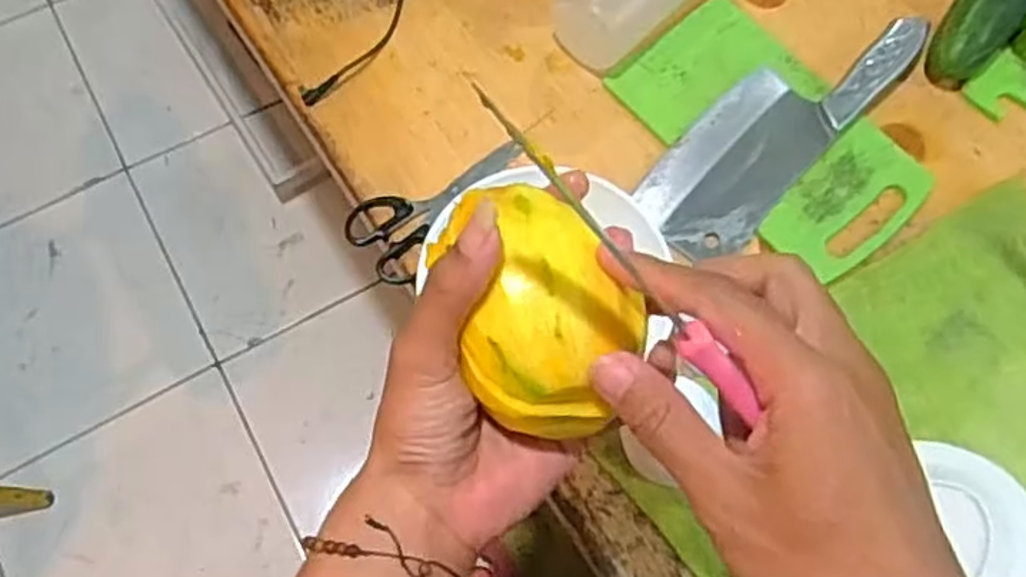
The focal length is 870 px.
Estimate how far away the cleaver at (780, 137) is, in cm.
67.6
